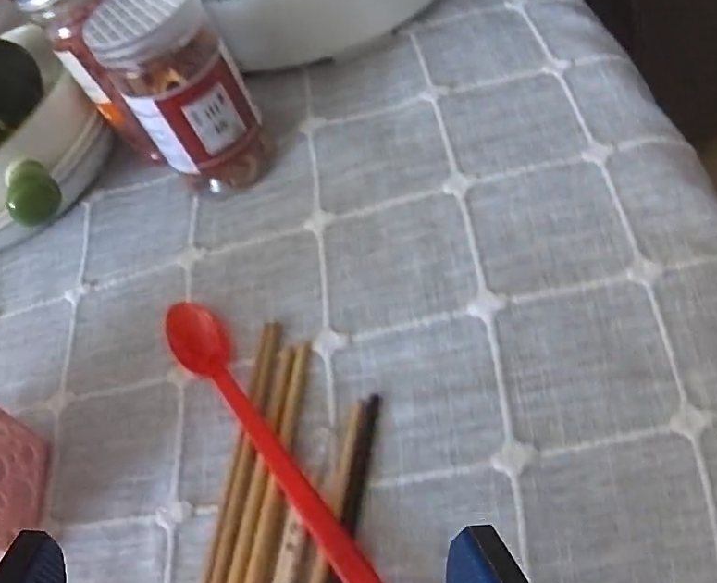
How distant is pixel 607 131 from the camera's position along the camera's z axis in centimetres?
32.6

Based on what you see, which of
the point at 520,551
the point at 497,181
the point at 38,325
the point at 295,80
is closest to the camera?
the point at 520,551

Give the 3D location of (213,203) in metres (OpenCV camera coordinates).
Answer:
(-0.082, -0.051, 0.378)

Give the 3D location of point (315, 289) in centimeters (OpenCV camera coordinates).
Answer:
(-2.0, -0.1, 32.5)

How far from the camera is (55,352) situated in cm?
34.9

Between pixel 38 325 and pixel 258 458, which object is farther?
pixel 38 325

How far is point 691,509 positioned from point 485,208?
16.8cm

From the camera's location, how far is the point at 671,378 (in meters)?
0.25

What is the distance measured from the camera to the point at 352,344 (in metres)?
0.30

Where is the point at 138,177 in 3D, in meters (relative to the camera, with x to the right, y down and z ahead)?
(-0.137, -0.074, 0.409)

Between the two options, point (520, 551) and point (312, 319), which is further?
point (312, 319)

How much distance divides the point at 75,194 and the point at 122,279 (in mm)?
76

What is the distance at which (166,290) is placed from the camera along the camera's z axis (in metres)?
0.35

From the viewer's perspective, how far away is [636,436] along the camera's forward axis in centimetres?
24.1

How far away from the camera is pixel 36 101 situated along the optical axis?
383 millimetres

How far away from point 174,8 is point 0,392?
0.757 feet

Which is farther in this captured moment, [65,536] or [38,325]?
[38,325]

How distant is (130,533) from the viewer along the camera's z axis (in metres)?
0.28

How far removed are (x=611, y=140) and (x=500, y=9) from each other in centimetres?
13.7

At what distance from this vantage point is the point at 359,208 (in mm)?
344

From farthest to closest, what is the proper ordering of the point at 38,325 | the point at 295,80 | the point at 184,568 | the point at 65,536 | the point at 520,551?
the point at 295,80 > the point at 38,325 > the point at 65,536 > the point at 184,568 > the point at 520,551

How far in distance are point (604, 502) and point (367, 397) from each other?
0.355 ft

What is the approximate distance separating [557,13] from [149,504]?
14.35 inches
